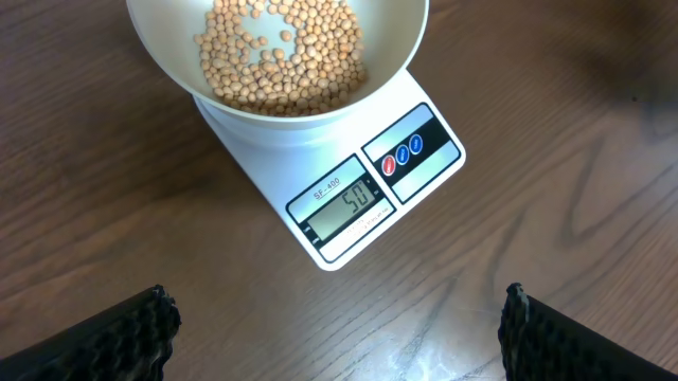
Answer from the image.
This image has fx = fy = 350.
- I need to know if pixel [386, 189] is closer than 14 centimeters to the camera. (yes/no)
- No
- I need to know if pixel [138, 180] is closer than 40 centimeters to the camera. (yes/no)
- Yes
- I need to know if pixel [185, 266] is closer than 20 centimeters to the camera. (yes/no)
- No
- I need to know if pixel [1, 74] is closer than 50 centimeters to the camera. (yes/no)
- Yes
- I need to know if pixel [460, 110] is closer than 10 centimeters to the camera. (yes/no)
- No
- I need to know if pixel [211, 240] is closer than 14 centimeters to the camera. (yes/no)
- No
